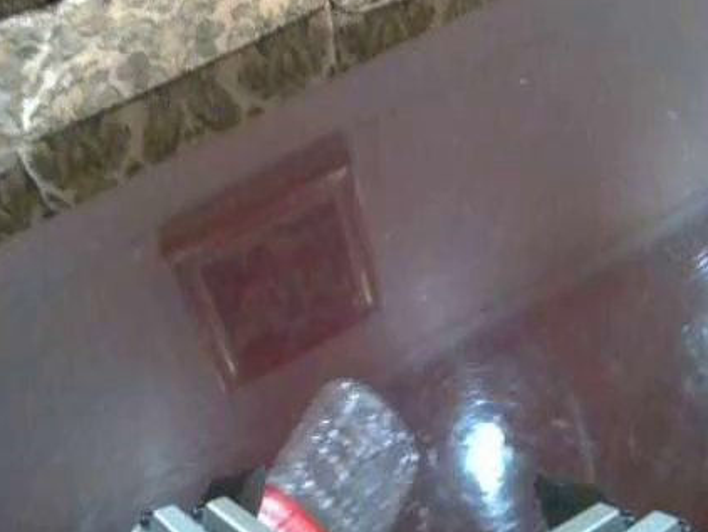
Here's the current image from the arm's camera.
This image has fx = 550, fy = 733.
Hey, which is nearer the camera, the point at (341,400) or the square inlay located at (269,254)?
Closer: the point at (341,400)
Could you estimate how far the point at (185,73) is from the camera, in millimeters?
961 mm, roughly.
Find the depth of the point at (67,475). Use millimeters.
The camera is 397 mm from the point at (67,475).
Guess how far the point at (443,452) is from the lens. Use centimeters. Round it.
33 cm.
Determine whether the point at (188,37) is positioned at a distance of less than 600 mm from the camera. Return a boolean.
False
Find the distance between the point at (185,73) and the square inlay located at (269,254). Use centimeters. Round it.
About 57 cm apart.
